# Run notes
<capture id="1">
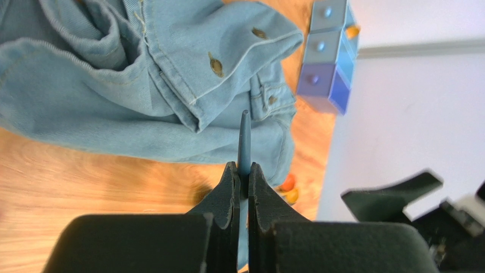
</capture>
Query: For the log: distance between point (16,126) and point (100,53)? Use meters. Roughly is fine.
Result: about 0.07 m
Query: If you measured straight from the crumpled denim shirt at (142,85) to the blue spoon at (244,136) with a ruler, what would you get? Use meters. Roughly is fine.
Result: about 0.10 m
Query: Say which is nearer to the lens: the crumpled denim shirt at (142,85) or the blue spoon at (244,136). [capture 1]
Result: the blue spoon
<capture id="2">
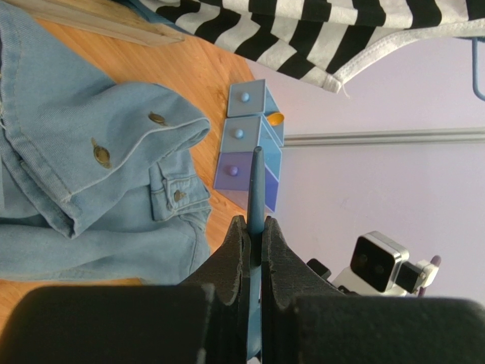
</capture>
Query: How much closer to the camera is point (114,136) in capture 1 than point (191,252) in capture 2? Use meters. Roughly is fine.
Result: 0.24 m
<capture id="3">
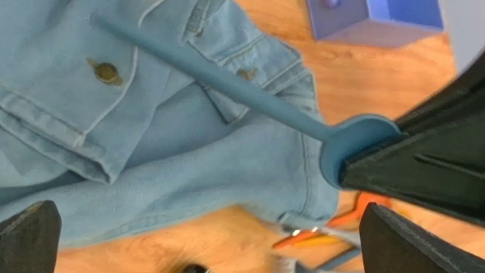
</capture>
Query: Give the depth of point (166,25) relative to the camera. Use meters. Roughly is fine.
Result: about 0.40 m
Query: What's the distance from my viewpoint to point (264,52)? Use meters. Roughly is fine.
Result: about 0.51 m
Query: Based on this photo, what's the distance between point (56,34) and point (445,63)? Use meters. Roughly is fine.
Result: about 0.62 m
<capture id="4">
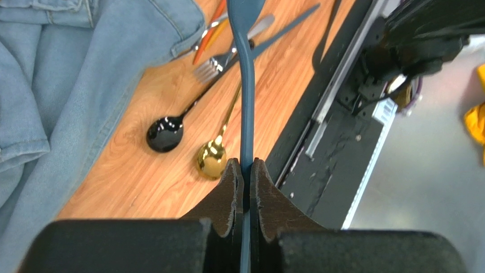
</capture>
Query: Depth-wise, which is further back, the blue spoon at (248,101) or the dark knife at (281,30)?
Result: the dark knife
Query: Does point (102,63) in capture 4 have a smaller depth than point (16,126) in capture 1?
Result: nope
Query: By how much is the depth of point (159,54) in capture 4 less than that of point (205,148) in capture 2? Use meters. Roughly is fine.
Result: 0.26 m
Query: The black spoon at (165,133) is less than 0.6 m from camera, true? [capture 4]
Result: yep
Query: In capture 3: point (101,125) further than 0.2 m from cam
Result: yep
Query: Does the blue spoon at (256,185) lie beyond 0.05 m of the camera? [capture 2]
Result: yep
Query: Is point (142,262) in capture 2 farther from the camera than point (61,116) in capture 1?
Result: yep
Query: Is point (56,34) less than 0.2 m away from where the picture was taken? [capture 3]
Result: nope
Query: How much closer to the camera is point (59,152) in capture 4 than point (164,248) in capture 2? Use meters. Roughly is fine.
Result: 0.12 m
